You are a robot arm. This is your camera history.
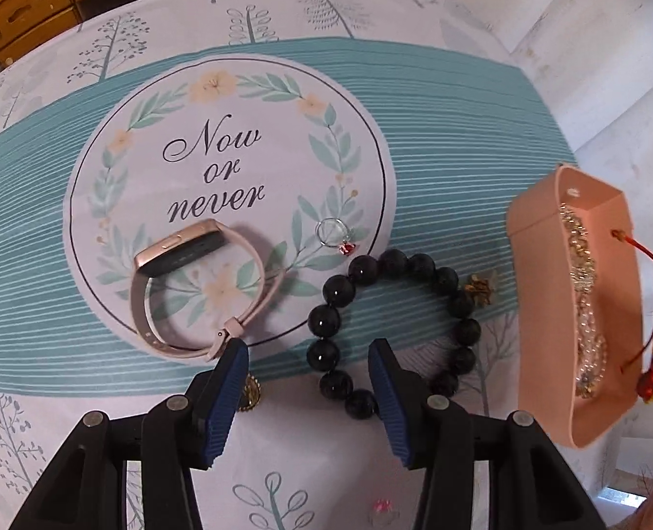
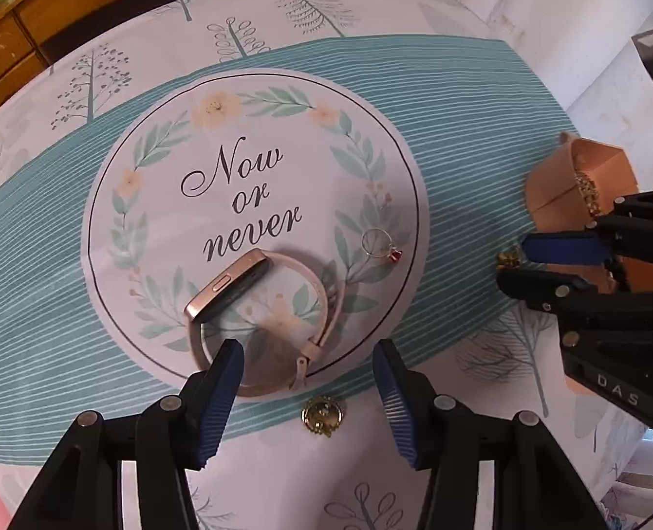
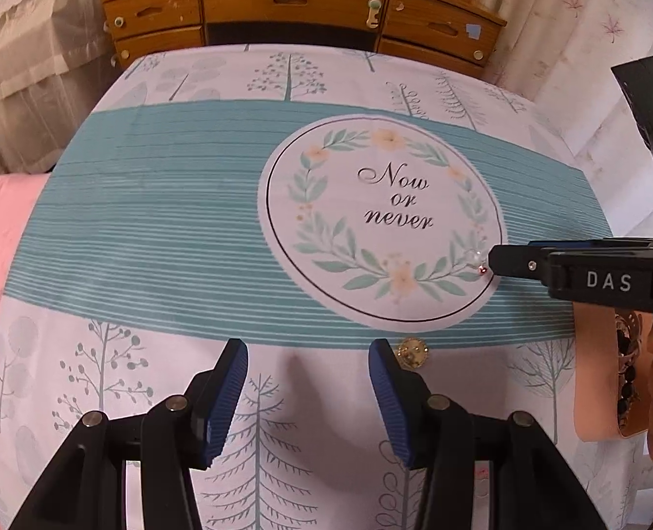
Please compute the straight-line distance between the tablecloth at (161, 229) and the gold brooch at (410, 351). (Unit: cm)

about 18.2 cm

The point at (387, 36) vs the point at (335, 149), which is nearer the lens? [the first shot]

the point at (335, 149)

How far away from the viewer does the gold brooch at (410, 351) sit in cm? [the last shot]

about 16.6 cm

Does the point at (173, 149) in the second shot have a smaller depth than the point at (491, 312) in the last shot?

yes

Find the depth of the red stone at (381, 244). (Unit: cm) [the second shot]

about 15.2 cm

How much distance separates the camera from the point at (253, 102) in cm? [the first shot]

about 16.4 cm

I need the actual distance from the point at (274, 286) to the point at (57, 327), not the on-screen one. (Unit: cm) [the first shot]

about 13.2 cm

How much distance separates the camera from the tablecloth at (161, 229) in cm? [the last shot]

about 18.6 cm

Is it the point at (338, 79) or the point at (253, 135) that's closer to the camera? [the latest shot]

the point at (253, 135)

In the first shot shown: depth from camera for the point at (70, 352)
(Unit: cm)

about 11.5 cm

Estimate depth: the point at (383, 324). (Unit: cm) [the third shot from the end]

about 14.6 cm

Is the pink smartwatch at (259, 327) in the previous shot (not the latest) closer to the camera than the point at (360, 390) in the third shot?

yes

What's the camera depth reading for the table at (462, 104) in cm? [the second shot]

about 18.6 cm

